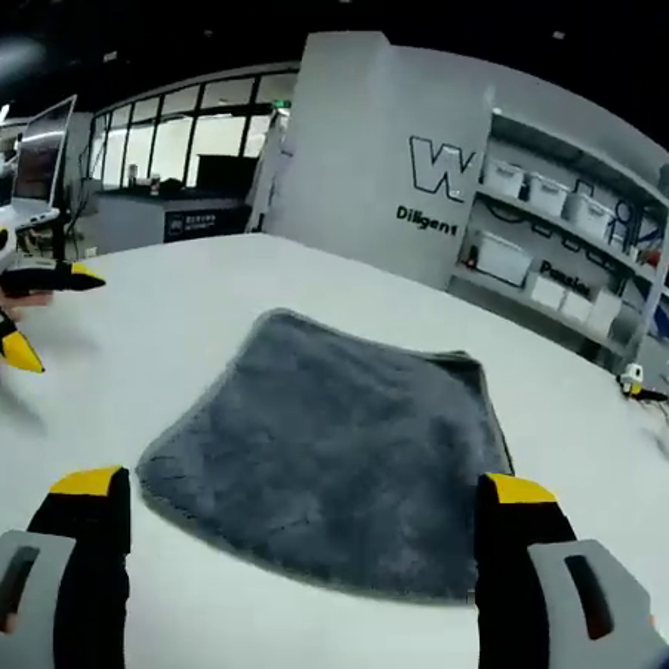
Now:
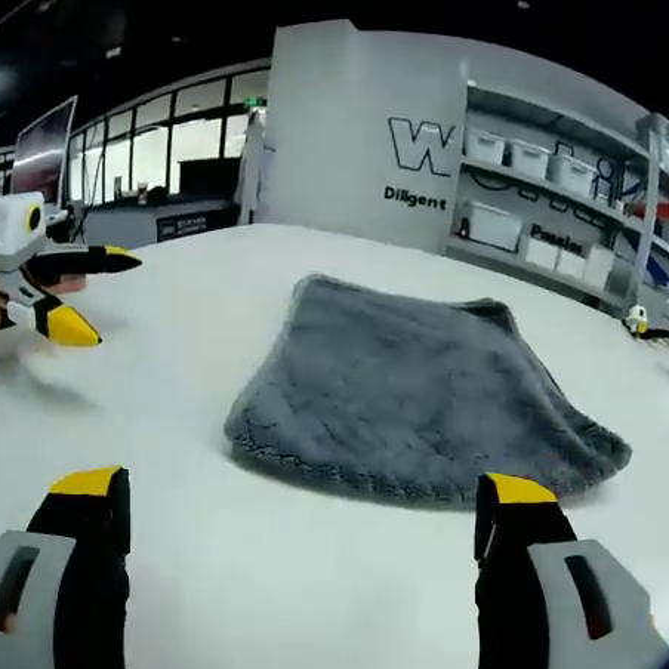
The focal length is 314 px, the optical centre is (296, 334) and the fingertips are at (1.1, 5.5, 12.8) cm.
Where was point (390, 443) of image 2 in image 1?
[290, 511]
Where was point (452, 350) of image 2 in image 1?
[400, 411]
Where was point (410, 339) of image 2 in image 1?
[359, 395]
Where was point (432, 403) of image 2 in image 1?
[355, 473]
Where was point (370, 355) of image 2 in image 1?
[308, 410]
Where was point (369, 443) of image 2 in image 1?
[268, 508]
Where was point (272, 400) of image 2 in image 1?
[186, 449]
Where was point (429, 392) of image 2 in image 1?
[357, 460]
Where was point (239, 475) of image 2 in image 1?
[143, 514]
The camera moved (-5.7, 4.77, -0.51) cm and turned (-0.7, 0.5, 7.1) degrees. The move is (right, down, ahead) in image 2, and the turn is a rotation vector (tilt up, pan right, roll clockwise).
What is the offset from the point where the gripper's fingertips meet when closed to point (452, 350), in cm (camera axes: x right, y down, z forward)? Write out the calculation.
In image 1: (400, 411)
Lens distortion: too large to triangulate
Depth by eye ≈ 30.9 cm
Right of the camera ≈ 16.7 cm
Down from the camera ≈ 1.7 cm
Offset = (right, down, depth) - fingertips = (16.7, 1.7, 30.9) - (1.1, 5.5, 12.8) = (15.6, -3.8, 18.1) cm
If I closed now, would that point be between the fingertips? no
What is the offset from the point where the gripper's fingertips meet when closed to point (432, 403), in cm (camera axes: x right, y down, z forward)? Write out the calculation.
In image 1: (355, 473)
Lens distortion: too large to triangulate
Depth by eye ≈ 24.3 cm
Right of the camera ≈ 11.5 cm
Down from the camera ≈ 5.8 cm
Offset = (right, down, depth) - fingertips = (11.5, 5.8, 24.3) - (1.1, 5.5, 12.8) = (10.4, 0.3, 11.5) cm
If I closed now, would that point be between the fingertips? no
